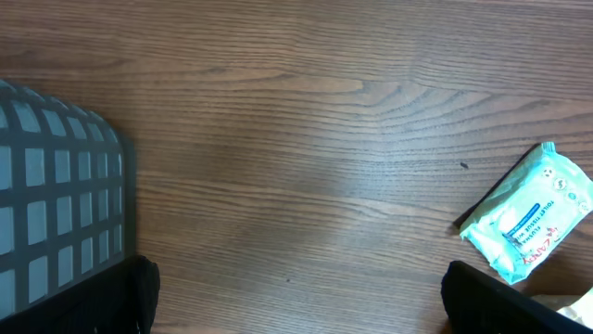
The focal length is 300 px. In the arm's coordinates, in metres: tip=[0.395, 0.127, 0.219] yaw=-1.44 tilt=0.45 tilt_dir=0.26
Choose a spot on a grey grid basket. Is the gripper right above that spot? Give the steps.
Grey grid basket: pixel (62, 159)
Spot straight below the gripper: (310, 198)
Gap right in the picture: about -0.174 m
Gap up in the picture: about 0.038 m
Picture right, in the arm's axes = (cos(yaw), sin(yaw)) = (cos(-1.44), sin(-1.44)) = (0.130, -0.991)
Picture up, in the arm's axes = (-sin(yaw), cos(yaw)) = (0.991, 0.130)
Move = gap right * picture right + gap up * picture up = -0.174 * (0.130, -0.991) + 0.038 * (0.991, 0.130) = (0.015, 0.177) m
New position = tip + move = (0.395, 0.127) + (0.015, 0.177) = (0.410, 0.304) m
Length of the move = sqrt(0.015^2 + 0.177^2) = 0.178 m
Lined up (within 0.02 m)? 0.178 >= 0.02, so no
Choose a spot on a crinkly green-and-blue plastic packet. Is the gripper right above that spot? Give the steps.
Crinkly green-and-blue plastic packet: pixel (523, 218)
Spot straight below the gripper: (310, 198)
Gap right in the picture: about 0.200 m
Gap up in the picture: about -0.013 m
Picture right, in the arm's axes = (cos(yaw), sin(yaw)) = (cos(-1.44), sin(-1.44)) = (0.130, -0.991)
Picture up, in the arm's axes = (-sin(yaw), cos(yaw)) = (0.991, 0.130)
Move = gap right * picture right + gap up * picture up = 0.200 * (0.130, -0.991) + (-0.013) * (0.991, 0.130) = (0.013, -0.200) m
New position = tip + move = (0.395, 0.127) + (0.013, -0.200) = (0.408, -0.073) m
Length of the move = sqrt(0.013^2 + (-0.200)^2) = 0.200 m
Lined up (within 0.02 m)? 0.200 >= 0.02, so no
